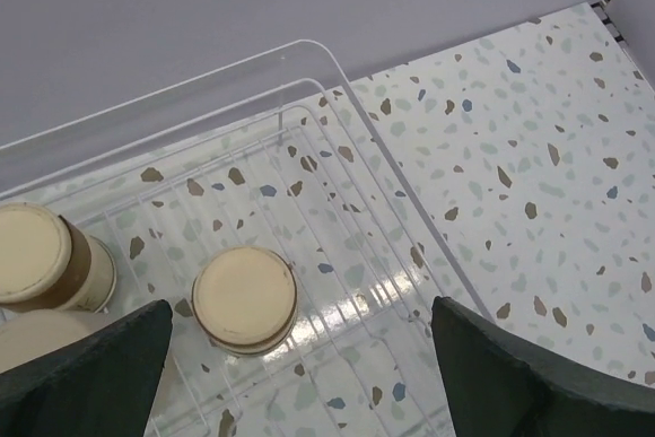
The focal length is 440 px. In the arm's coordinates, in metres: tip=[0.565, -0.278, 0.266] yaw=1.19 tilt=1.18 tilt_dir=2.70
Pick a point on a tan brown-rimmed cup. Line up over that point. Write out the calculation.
Tan brown-rimmed cup: pixel (245, 290)
Where the gripper would land: (275, 346)
Offset right in the picture ≈ -0.022 m
Offset up in the picture ≈ 0.032 m
Picture right, in the arm's axes = (cos(yaw), sin(yaw)) = (cos(1.19), sin(1.19)) = (0.372, 0.928)
Picture up, in the arm's axes = (-sin(yaw), cos(yaw)) = (-0.928, 0.372)
Move = offset right * picture right + offset up * picture up = -0.022 * (0.372, 0.928) + 0.032 * (-0.928, 0.372) = (-0.038, -0.009) m
New position = tip + move = (0.565, -0.278) + (-0.038, -0.009) = (0.527, -0.287) m
Distance to move = sqrt((-0.038)^2 + (-0.009)^2) = 0.039 m
Lined up before moving (within 0.02 m)? 0.039 >= 0.02, so no
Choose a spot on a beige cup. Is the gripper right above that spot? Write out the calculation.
Beige cup: pixel (24, 260)
Where the gripper would land: (275, 346)
Offset right in the picture ≈ -0.158 m
Offset up in the picture ≈ 0.047 m
Picture right, in the arm's axes = (cos(yaw), sin(yaw)) = (cos(1.19), sin(1.19)) = (0.372, 0.928)
Picture up, in the arm's axes = (-sin(yaw), cos(yaw)) = (-0.928, 0.372)
Move = offset right * picture right + offset up * picture up = -0.158 * (0.372, 0.928) + 0.047 * (-0.928, 0.372) = (-0.102, -0.129) m
New position = tip + move = (0.565, -0.278) + (-0.102, -0.129) = (0.463, -0.407) m
Distance to move = sqrt((-0.102)^2 + (-0.129)^2) = 0.164 m
Lined up (within 0.02 m)? 0.164 >= 0.02, so no
